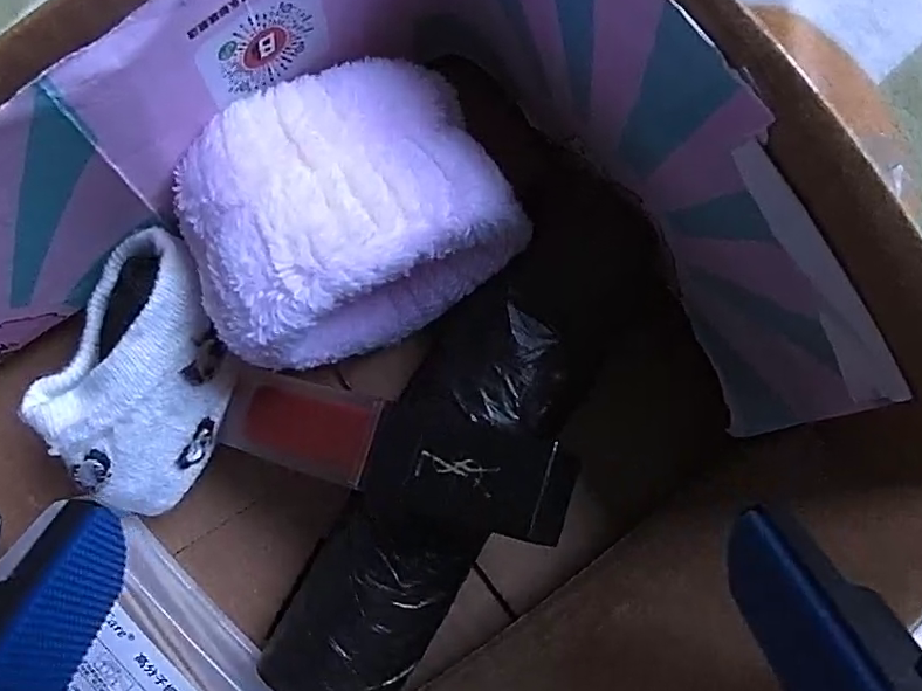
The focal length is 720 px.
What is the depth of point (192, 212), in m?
0.141
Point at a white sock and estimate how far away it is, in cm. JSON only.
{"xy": [130, 413], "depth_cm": 15.0}
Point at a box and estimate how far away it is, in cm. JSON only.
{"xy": [611, 661], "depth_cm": 12.6}
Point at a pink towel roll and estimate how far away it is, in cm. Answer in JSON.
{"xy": [338, 201], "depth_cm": 13.5}
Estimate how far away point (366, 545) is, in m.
0.162
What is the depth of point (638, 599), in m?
0.139
